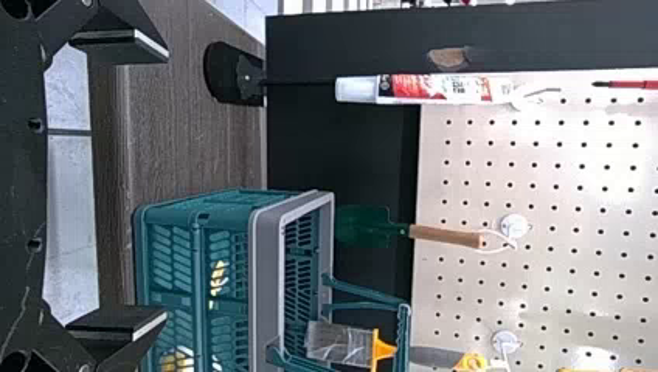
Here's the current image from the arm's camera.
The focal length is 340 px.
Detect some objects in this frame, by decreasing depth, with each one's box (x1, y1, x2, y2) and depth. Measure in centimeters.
- white hook: [492, 330, 523, 372], 48.2 cm
- green garden trowel: [335, 206, 483, 250], 47.0 cm
- white pegboard: [413, 70, 658, 370], 46.1 cm
- teal plastic basket: [133, 191, 318, 372], 31.7 cm

